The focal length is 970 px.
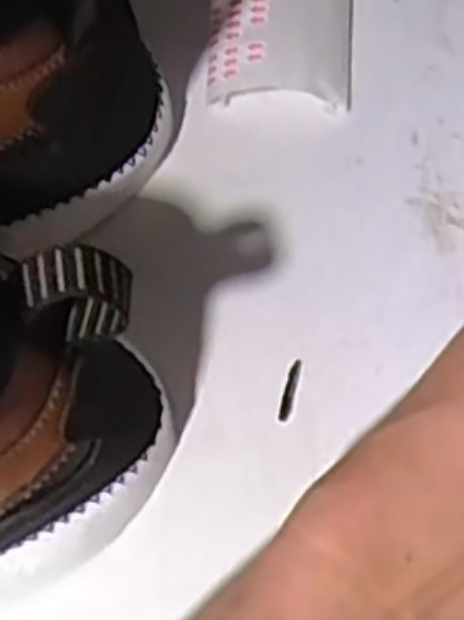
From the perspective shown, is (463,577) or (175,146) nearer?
(463,577)

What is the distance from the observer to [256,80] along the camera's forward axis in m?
0.361

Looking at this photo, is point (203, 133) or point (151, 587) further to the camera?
point (203, 133)

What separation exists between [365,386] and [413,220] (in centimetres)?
6.5

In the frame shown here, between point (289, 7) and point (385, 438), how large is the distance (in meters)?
0.180

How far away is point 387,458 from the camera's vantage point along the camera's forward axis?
269 mm

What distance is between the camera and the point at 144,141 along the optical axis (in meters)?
0.349

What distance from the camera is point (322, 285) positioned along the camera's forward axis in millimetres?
347

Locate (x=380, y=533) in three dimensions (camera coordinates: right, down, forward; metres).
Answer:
(0.040, 0.059, 0.261)

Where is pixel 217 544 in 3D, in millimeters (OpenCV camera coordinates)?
(-4, 76, 324)

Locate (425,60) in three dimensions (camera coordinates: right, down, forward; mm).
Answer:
(76, -98, 372)

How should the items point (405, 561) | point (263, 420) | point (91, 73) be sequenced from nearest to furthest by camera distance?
point (405, 561)
point (91, 73)
point (263, 420)

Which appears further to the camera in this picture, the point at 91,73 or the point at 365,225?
the point at 365,225

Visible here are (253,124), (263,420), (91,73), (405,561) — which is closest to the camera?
(405,561)

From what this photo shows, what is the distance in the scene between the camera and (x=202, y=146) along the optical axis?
0.370 meters

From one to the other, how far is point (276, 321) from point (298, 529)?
3.87 inches

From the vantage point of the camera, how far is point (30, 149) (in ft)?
1.006

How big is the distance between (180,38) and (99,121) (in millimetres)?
78

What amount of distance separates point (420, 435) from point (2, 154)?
15.1 cm

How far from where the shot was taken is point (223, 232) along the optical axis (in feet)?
1.173

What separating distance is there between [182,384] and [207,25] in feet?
0.477

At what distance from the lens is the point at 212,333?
1.132 feet

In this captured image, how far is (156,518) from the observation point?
33.1 centimetres
